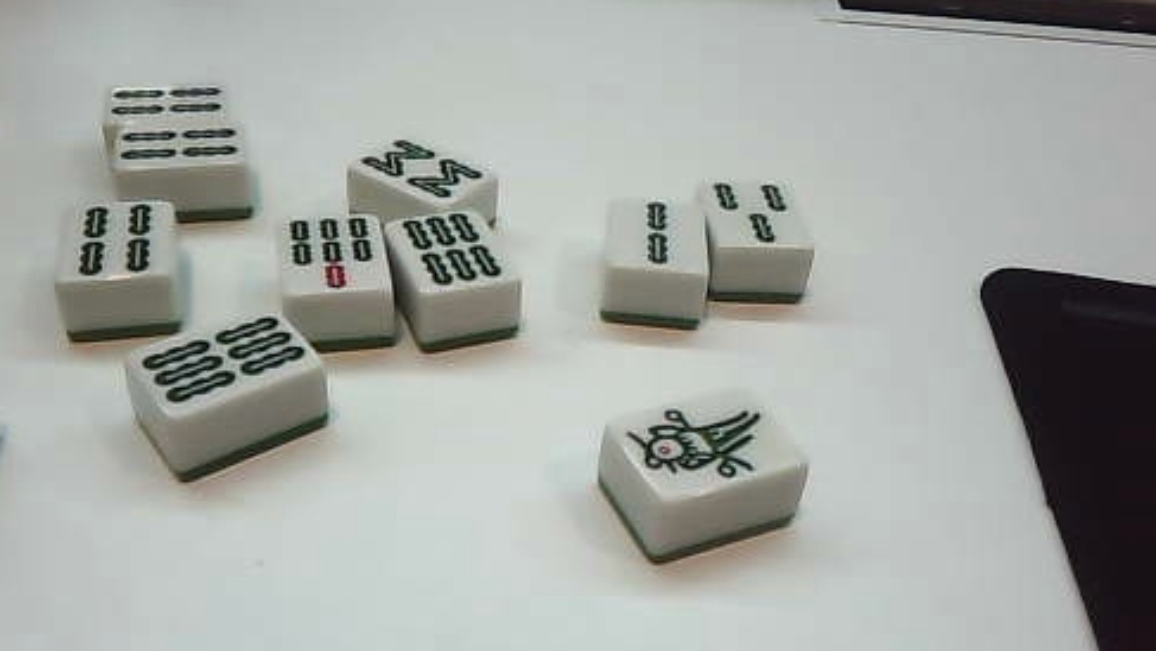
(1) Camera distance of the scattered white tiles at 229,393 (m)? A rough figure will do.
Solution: 0.27 meters.
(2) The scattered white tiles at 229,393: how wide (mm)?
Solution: Looks like 47 millimeters.
